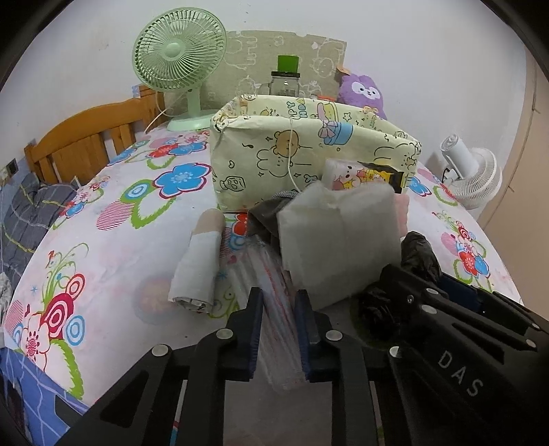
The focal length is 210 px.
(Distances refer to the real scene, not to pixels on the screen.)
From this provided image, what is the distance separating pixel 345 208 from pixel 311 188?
2.2 centimetres

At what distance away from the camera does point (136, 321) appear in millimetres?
123

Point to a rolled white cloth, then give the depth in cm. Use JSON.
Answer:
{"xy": [196, 267], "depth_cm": 14.2}

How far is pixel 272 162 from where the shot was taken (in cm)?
16.5

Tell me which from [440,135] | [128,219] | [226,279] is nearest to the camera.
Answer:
[226,279]

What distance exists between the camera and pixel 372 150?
0.157 meters

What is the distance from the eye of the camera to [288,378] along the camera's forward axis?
0.102 m

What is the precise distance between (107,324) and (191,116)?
0.523 m

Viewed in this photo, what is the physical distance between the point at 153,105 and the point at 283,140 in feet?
1.995

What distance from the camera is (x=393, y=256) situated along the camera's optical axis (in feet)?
0.430

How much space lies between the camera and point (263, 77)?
0.493m

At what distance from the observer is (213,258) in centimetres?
15.1

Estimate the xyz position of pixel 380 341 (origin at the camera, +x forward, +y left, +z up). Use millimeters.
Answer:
(120, -71, -70)

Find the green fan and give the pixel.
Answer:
(178, 58)

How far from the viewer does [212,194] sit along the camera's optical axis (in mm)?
236

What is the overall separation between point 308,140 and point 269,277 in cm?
10.8

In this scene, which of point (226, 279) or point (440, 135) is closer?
point (226, 279)

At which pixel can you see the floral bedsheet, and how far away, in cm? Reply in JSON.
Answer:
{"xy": [113, 247], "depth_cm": 16.9}

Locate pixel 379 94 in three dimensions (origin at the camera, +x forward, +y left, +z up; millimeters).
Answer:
(454, -301, 425)

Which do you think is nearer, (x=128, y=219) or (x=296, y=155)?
(x=296, y=155)
